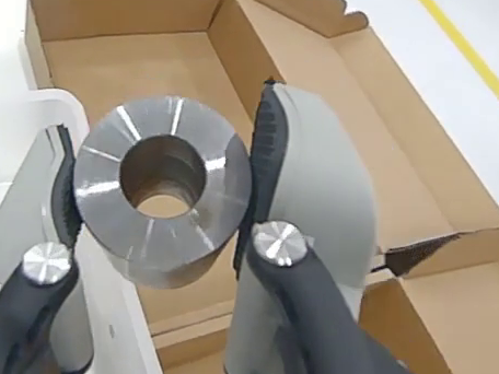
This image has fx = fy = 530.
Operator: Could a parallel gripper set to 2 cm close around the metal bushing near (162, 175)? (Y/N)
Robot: N.
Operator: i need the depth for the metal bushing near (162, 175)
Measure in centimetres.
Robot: 12.6 cm.
